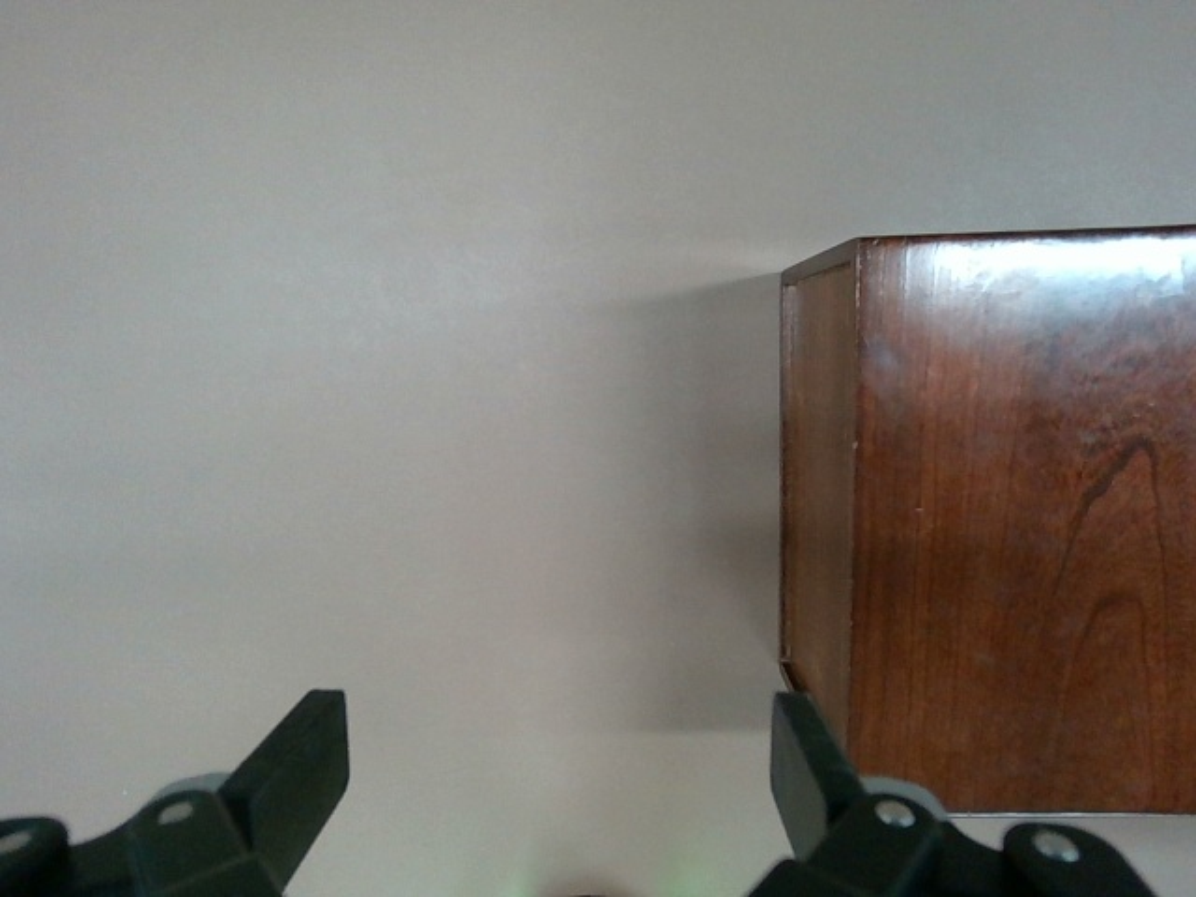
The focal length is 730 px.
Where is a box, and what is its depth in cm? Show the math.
Position in the image: (1011, 522)
Endpoints: (986, 236), (986, 810)
Size in pixels = 810 − 236 = 574 px
Physical size ≈ 33.5 cm
Depth = focal length × physical size / size in pixels = 730 × 33.5 / 574 = 42.6 cm
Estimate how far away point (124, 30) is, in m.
0.59
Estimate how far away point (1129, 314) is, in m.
0.39
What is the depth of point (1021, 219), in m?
0.58
